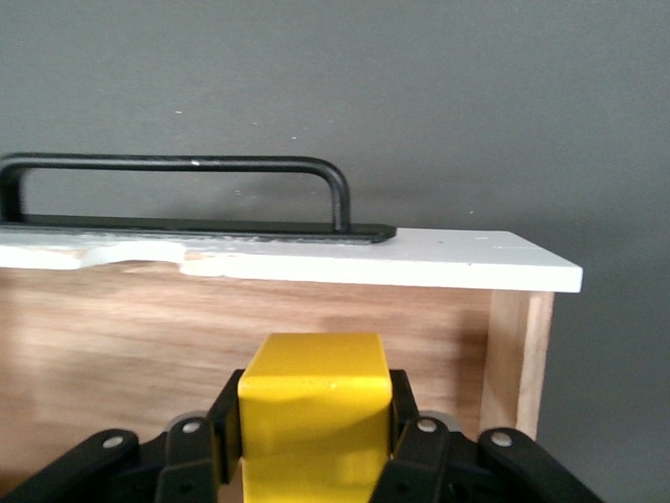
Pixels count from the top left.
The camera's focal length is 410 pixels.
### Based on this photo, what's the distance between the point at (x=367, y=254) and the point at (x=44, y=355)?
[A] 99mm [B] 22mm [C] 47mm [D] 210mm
D

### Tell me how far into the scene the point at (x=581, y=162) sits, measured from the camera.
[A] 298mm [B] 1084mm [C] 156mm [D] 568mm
A

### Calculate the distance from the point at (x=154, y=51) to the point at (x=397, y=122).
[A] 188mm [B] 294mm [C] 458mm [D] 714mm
A

